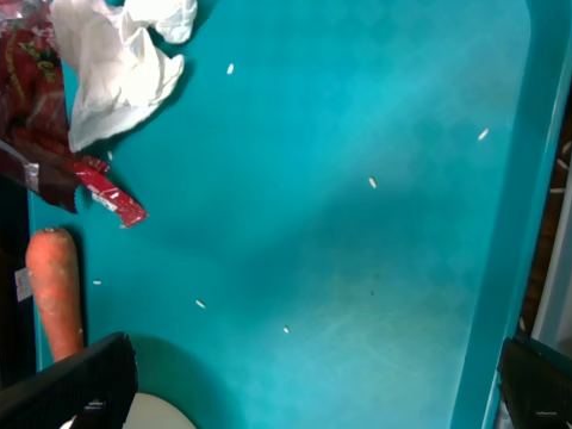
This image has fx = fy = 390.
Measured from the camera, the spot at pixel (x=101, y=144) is 25.5 centimetres away.
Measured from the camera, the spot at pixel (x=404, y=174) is 18.8 centimetres away.
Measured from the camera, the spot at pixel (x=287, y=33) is 19.8 centimetres away.
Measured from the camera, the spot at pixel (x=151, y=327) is 26.8 centimetres away.
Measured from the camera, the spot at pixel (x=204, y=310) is 24.8 centimetres away.
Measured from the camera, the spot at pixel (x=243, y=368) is 24.5 centimetres away.
